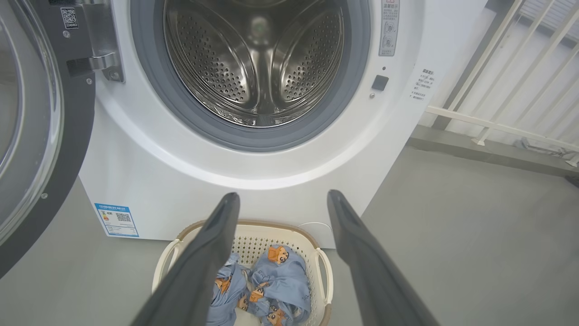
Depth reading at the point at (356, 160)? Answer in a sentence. From the viewpoint of this photo, the point at (356, 160) is 0.415 m away.
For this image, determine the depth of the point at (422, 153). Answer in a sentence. In camera coordinates, the point at (422, 153) has a depth of 1.220 m.
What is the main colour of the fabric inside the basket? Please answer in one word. Blue
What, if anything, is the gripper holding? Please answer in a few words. Nothing; it is empty.
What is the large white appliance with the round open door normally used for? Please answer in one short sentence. It is normally used for washing clothes.
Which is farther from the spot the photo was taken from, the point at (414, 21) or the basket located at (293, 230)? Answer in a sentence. Between the point at (414, 21) and the basket located at (293, 230), the one lying at greater depth is the basket located at (293, 230).
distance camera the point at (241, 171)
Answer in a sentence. The z-distance from the camera to the point at (241, 171) is 0.424 m.
